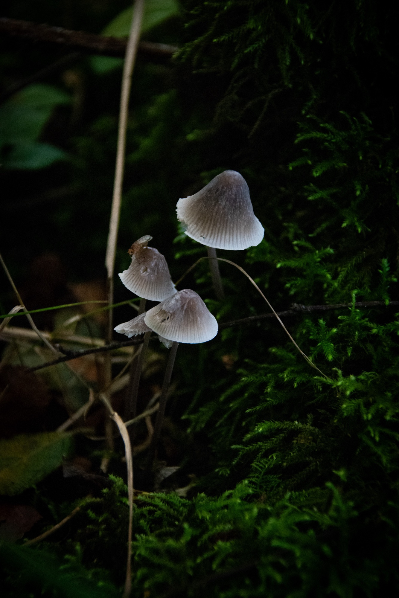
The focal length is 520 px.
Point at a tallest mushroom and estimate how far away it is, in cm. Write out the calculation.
Pixel: (221, 219)
Opposite edges: (220, 298), (221, 172)
Apparent span = √((221 - 220)² + (298 - 172)²) = 126 px
True span ≈ 3.5 cm
Depth = focal length × true span / apparent span = 520 × 3.5 / 126 = 14.4 cm
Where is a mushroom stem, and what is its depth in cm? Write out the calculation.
Pixel: (161, 406)
Opposite edges: (147, 470), (175, 341)
Apparent span = √((175 - 147)² + (470 - 341)²) = 132 px
True span ≈ 3.8 cm
Depth = focal length × true span / apparent span = 520 × 3.8 / 132 = 15.0 cm
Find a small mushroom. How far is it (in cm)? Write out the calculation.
Pixel: (176, 330)
Opposite edges: (146, 470), (189, 288)
Apparent span = √((189 - 146)² + (470 - 288)²) = 187 px
True span ≈ 4.8 cm
Depth = focal length × true span / apparent span = 520 × 4.8 / 187 = 13.3 cm
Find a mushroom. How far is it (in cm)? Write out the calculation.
Pixel: (150, 288)
Opposite edges: (131, 415), (150, 236)
Apparent span = √((150 - 131)² + (415 - 236)²) = 180 px
True span ≈ 5.0 cm
Depth = focal length × true span / apparent span = 520 × 5.0 / 180 = 14.4 cm
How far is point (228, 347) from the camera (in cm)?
17.4
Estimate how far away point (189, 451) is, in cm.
16.8
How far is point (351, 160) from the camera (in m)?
0.16
